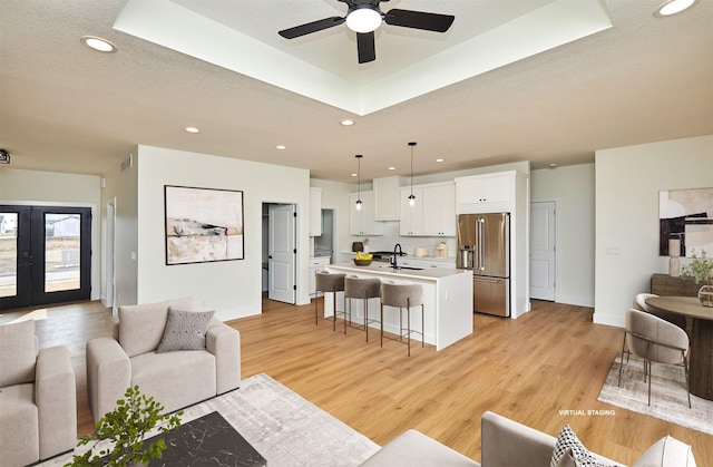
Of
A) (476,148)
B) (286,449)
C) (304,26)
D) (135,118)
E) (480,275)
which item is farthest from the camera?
(480,275)

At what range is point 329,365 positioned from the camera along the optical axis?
361cm

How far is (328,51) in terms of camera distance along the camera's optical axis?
2.72m

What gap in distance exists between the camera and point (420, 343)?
4.23 meters

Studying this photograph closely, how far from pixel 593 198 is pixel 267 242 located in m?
6.43

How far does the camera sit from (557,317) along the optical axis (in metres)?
5.45

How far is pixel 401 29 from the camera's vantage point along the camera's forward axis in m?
2.42

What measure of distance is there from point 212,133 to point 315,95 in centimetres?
173

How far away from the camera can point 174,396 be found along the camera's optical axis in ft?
8.68

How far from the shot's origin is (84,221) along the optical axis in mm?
6871

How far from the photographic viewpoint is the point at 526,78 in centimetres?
258

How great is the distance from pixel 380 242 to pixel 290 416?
560cm

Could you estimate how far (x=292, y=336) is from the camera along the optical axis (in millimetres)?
4566

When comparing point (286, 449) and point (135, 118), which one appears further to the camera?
point (135, 118)

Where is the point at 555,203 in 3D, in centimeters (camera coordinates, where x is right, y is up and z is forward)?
(379, 57, 634)

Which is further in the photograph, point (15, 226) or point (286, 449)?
point (15, 226)

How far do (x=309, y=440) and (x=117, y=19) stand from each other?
2905 mm

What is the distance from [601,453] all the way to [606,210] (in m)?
3.94

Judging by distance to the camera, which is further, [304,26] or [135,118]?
[135,118]

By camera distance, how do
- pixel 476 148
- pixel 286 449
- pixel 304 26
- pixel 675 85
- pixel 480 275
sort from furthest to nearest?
pixel 480 275, pixel 476 148, pixel 675 85, pixel 286 449, pixel 304 26

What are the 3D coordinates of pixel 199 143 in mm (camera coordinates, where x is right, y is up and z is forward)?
(-2109, 1216, 4480)

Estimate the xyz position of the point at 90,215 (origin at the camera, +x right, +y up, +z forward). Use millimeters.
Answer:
(-5525, 371, 6914)

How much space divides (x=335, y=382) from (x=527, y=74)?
122 inches
